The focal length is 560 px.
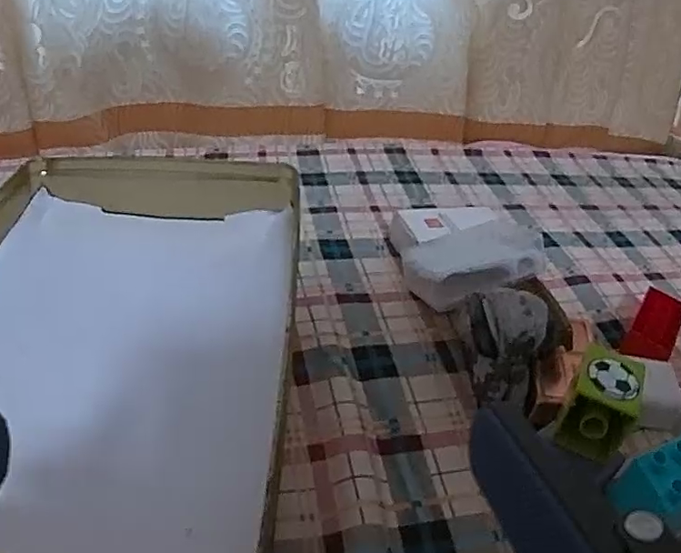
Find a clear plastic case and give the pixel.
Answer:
(467, 256)

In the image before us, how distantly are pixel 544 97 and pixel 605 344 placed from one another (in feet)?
1.098

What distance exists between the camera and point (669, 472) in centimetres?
19.5

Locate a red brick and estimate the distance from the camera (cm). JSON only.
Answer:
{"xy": [655, 325], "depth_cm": 30.5}

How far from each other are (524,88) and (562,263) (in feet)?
0.804

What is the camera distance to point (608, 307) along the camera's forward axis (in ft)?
1.156

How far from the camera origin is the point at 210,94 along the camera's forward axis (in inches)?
19.55

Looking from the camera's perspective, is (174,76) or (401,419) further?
(174,76)

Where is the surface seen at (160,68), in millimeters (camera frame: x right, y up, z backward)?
(-165, 197, -480)

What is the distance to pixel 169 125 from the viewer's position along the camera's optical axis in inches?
20.10

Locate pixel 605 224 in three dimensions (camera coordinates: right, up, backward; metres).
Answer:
(0.240, 0.043, -0.457)

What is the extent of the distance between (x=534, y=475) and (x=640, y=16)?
60.3cm

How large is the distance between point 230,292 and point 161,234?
0.082 m

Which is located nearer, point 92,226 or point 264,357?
point 264,357

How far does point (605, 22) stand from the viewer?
0.503 metres

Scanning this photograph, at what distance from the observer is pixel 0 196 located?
31.3 centimetres

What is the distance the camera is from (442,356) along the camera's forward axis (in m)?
0.302

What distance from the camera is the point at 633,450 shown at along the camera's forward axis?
251 mm

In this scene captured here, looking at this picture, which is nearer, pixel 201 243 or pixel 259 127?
pixel 201 243
